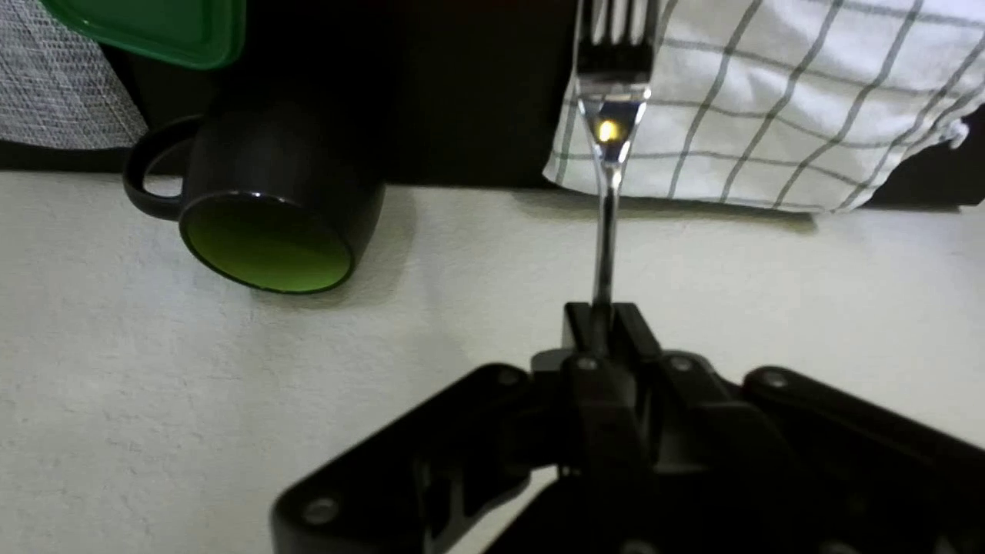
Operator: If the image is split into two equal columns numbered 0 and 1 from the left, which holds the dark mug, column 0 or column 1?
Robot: column 0
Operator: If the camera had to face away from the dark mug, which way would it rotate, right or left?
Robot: right
